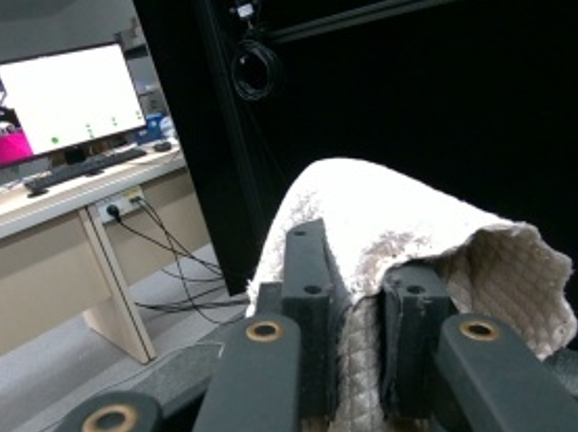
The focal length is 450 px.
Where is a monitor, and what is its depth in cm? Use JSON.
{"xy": [49, 103], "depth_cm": 172.4}
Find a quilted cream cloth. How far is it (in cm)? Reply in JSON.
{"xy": [512, 284], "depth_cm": 12.4}
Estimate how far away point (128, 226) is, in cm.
164.7
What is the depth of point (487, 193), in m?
1.128
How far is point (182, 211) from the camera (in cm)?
179.5
